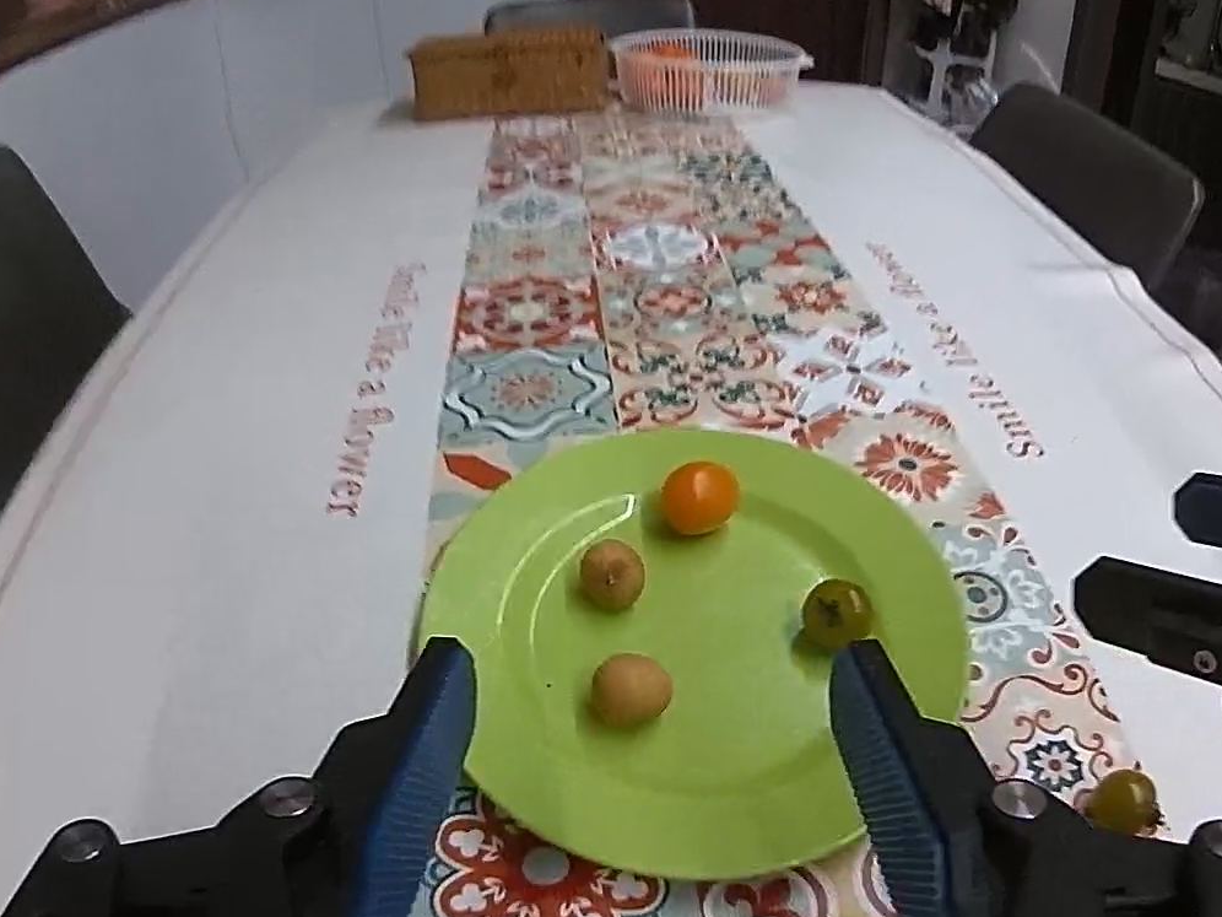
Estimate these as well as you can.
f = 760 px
Find the distance between the patterned runner located at (564, 389) and the lime-green plate located at (724, 805).
~26.5 cm
Tell me the width of the tan fruit in the real world.
~2.9 cm
Straight-line distance, the tan fruit located at (631, 689) to the green tomato located at (837, 613)?
~8.5 cm
How wide is the small orange, for grasping purposes?
~3.6 cm
How far into the scene is the small orange, counting from the camera?
~32.8 cm
